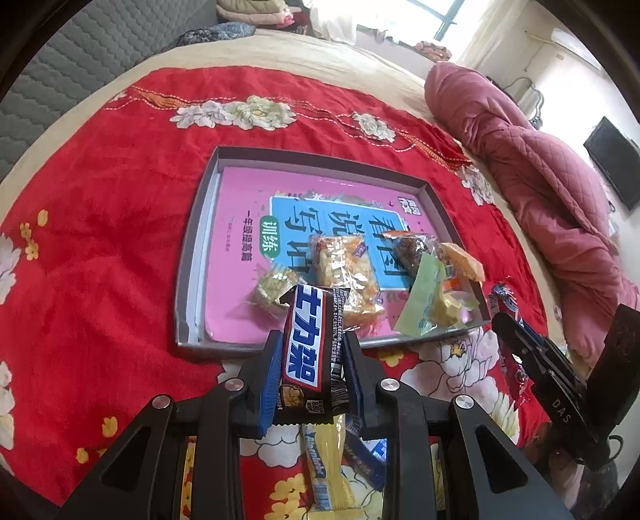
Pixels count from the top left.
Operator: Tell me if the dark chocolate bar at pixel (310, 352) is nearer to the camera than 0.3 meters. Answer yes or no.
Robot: yes
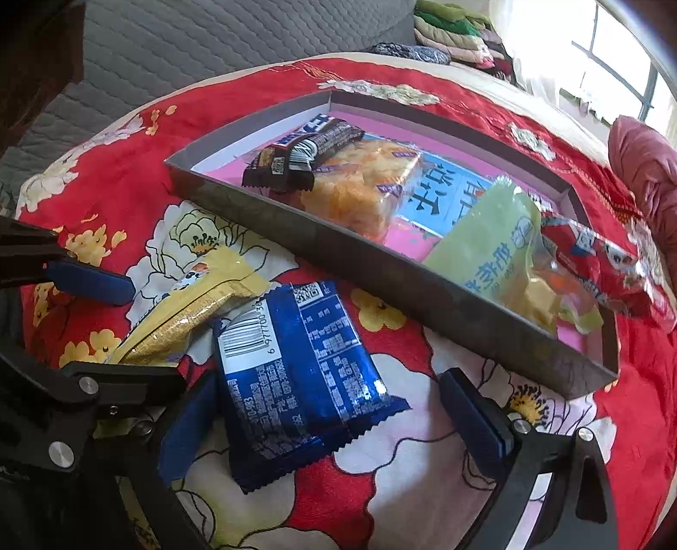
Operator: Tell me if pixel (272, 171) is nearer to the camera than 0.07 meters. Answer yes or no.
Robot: no
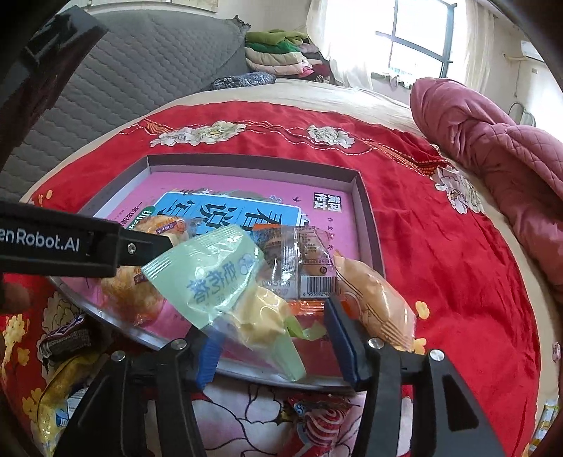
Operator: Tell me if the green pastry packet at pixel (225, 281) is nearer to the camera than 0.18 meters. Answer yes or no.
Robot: yes
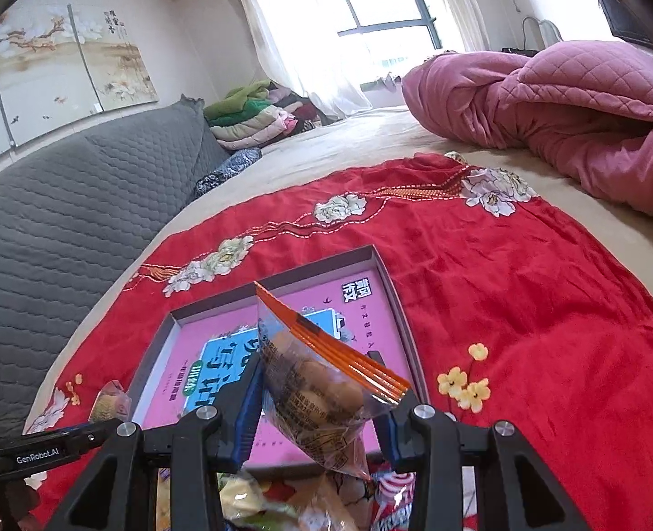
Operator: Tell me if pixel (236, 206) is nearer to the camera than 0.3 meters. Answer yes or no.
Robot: no
